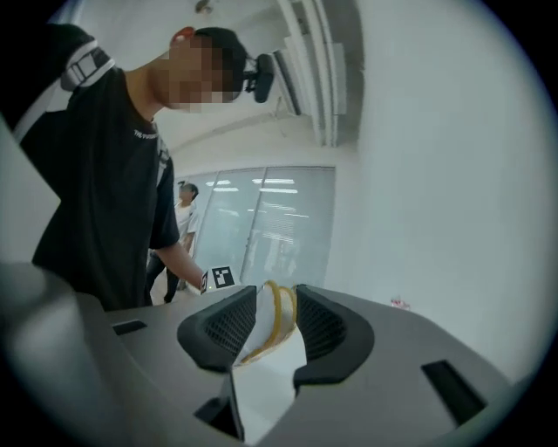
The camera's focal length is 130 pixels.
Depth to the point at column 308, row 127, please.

194.1cm

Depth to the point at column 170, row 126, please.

237.8cm

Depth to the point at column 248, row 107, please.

195.1cm

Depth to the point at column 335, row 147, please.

169.2cm

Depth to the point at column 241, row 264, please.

178.3cm

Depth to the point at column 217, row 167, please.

244.2cm

